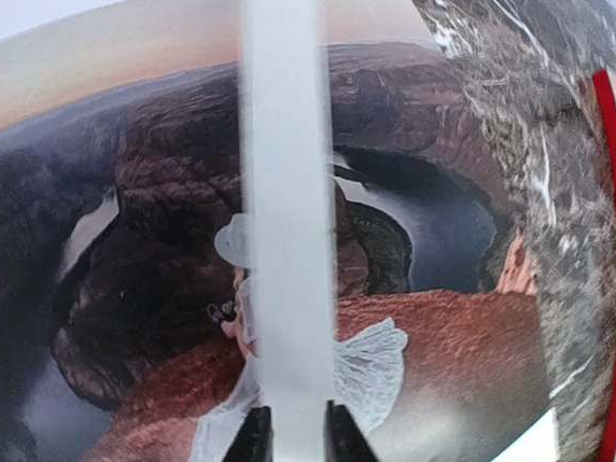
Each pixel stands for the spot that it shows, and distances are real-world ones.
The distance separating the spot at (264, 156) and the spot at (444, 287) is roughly 4.1 in.
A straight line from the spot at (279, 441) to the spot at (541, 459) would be 7.4 in long.
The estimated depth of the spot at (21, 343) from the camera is 4.4 in.
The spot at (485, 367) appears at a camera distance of 6.8 in.
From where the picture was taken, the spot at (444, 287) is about 6.7 in away.
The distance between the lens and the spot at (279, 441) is 5.4 in.
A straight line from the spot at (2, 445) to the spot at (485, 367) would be 9.2 in long.
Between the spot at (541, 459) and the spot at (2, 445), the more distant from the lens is the spot at (541, 459).
